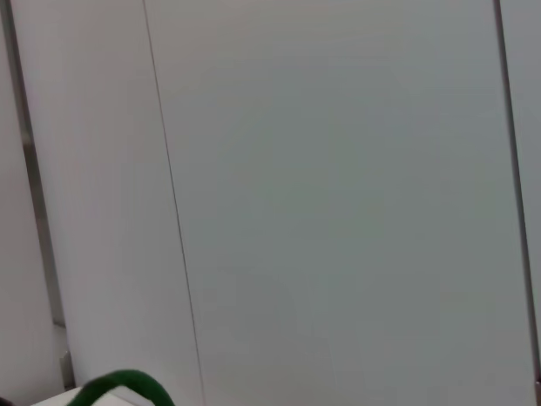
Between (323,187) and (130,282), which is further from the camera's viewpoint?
(130,282)

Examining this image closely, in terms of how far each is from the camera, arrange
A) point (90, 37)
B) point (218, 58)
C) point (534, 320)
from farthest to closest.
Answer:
1. point (90, 37)
2. point (218, 58)
3. point (534, 320)

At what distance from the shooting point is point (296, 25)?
0.432 metres

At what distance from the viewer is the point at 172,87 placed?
0.579 metres

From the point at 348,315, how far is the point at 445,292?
9.6 centimetres

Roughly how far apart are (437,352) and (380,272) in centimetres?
7.0

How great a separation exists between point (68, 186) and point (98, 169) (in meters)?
0.116

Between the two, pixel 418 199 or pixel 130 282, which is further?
pixel 130 282

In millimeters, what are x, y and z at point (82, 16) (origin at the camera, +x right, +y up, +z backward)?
(-249, 248, -712)

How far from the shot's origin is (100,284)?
79.8 cm

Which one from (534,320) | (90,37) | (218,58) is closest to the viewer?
(534,320)

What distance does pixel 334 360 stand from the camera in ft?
1.507

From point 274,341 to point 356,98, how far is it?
9.91 inches

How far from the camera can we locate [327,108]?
0.421m

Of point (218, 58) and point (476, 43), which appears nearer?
point (476, 43)

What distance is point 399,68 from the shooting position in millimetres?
369

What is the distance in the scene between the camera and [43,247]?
930 millimetres

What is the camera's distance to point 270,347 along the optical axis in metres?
0.522

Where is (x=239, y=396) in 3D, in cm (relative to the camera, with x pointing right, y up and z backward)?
(-3.4, -21.1, -57.7)

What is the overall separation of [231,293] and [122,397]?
14.33 inches

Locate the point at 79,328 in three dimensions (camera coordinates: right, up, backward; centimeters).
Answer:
(-31.7, -20.8, -88.8)

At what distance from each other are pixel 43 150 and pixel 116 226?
25.3 cm

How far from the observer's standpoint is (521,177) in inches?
12.65
